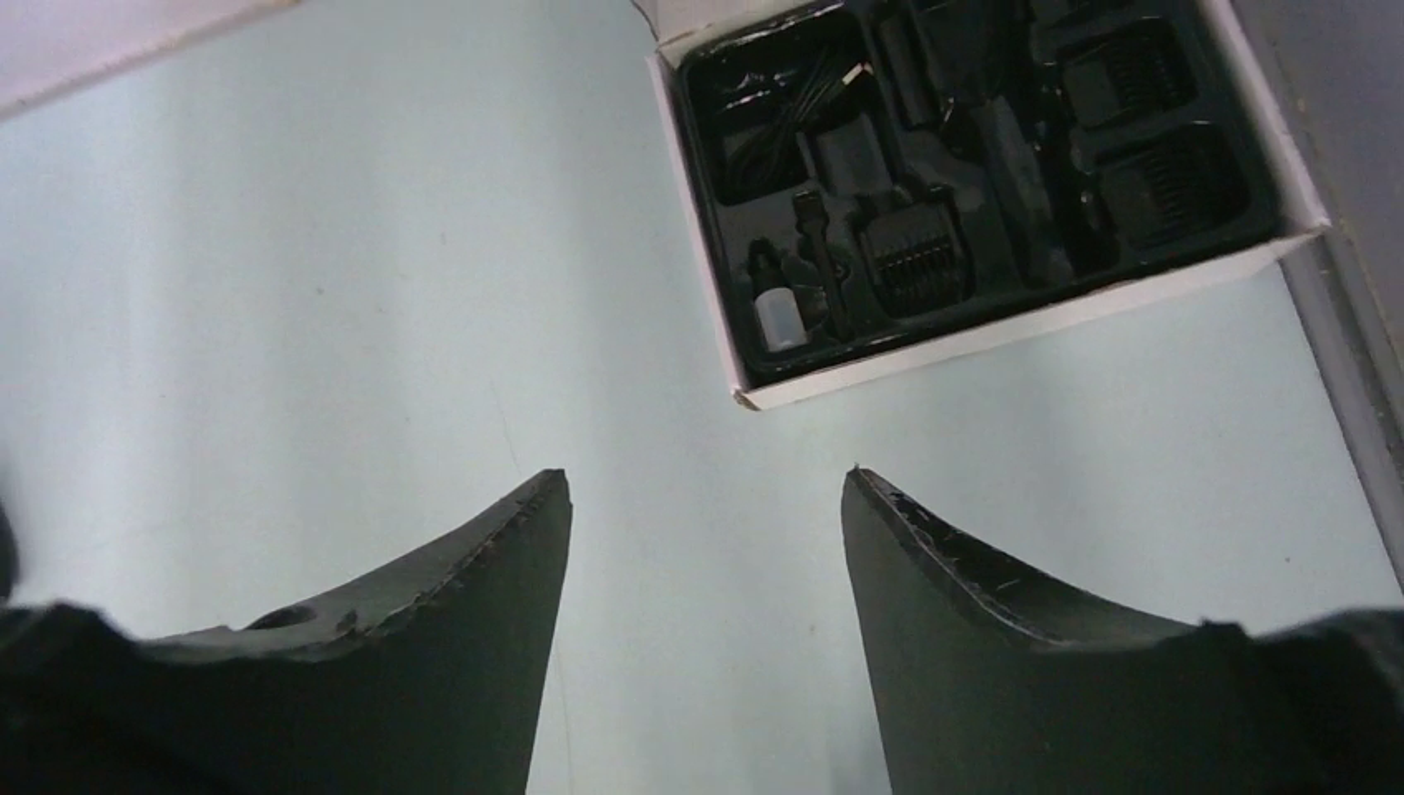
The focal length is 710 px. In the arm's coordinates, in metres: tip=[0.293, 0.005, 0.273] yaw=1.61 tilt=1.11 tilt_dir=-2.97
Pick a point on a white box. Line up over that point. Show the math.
White box: pixel (1027, 320)
Going straight down, the gripper lands at: (825, 524)
Error right in the image ≈ 0.105 m
Error up in the image ≈ 0.096 m
Image right, in the arm's axes = (cos(yaw), sin(yaw)) = (cos(1.61), sin(1.61)) = (-0.039, 0.999)
Image up, in the arm's axes = (-sin(yaw), cos(yaw)) = (-0.999, -0.039)
Move = error right · image right + error up · image up = 0.105 · (-0.039, 0.999) + 0.096 · (-0.999, -0.039) = (-0.100, 0.101) m
New position = tip + move = (0.293, 0.005) + (-0.100, 0.101) = (0.193, 0.106) m
Length of the move = √((-0.100)² + 0.101²) = 0.142 m
Lined up already (within 0.02 m)? 0.142 ≥ 0.02, so no
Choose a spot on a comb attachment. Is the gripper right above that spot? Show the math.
Comb attachment: pixel (911, 249)
Going straight down, the gripper lands at: (825, 524)
Error right in the image ≈ 0.052 m
Error up in the image ≈ 0.136 m
Image right, in the arm's axes = (cos(yaw), sin(yaw)) = (cos(1.61), sin(1.61)) = (-0.039, 0.999)
Image up, in the arm's axes = (-sin(yaw), cos(yaw)) = (-0.999, -0.039)
Move = error right · image right + error up · image up = 0.052 · (-0.039, 0.999) + 0.136 · (-0.999, -0.039) = (-0.138, 0.047) m
New position = tip + move = (0.293, 0.005) + (-0.138, 0.047) = (0.155, 0.052) m
Length of the move = √((-0.138)² + 0.047²) = 0.146 m
Lined up (within 0.02 m)? 0.146 ≥ 0.02, so no
